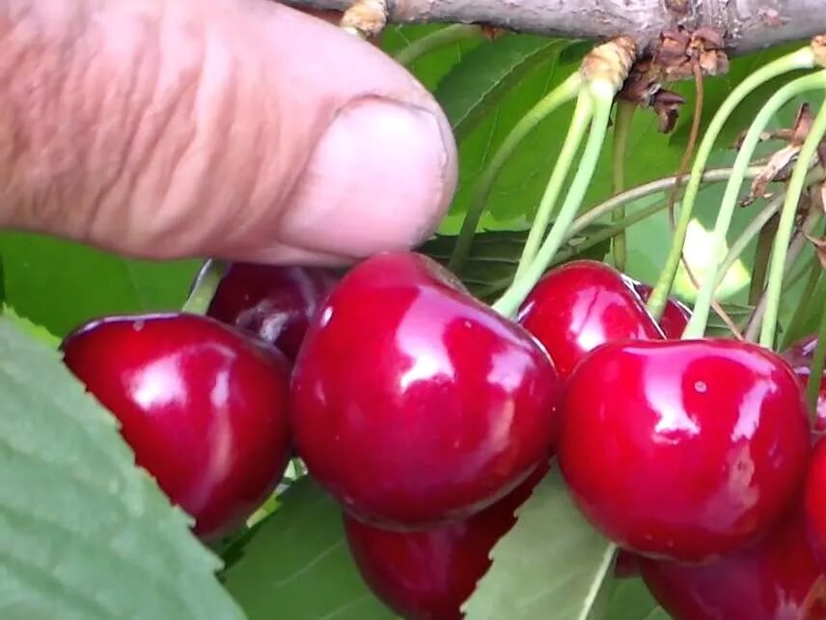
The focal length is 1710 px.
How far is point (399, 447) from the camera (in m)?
0.166
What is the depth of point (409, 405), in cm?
16.5
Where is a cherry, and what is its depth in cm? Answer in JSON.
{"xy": [418, 396], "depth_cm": 16.5}
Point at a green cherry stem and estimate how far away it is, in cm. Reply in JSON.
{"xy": [702, 161], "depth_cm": 18.3}
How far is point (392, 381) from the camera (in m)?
0.166
